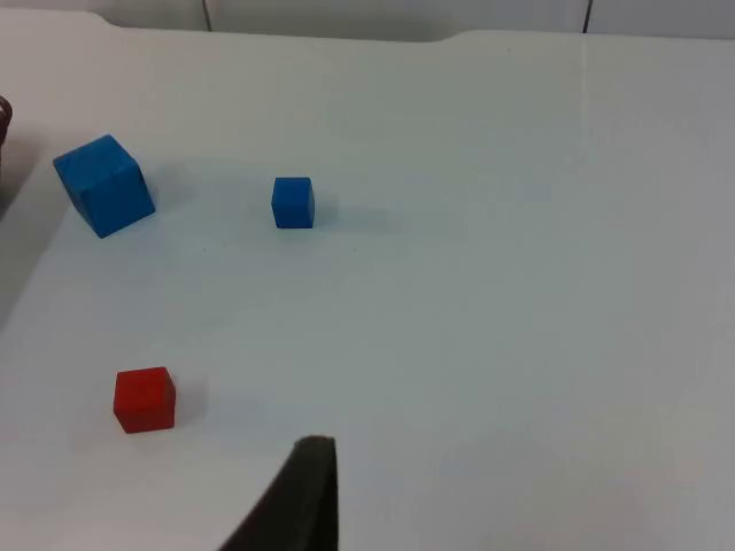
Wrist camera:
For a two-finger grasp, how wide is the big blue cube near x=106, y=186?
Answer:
5.6 centimetres.
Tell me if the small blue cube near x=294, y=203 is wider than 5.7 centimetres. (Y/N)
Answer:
N.
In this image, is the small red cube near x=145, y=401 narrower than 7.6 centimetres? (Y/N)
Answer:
Y.
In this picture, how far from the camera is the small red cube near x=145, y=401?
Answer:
42.5 centimetres.
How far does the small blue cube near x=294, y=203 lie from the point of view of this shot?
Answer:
53.3 centimetres.
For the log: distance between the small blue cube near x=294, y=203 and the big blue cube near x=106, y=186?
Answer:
14.0 centimetres.
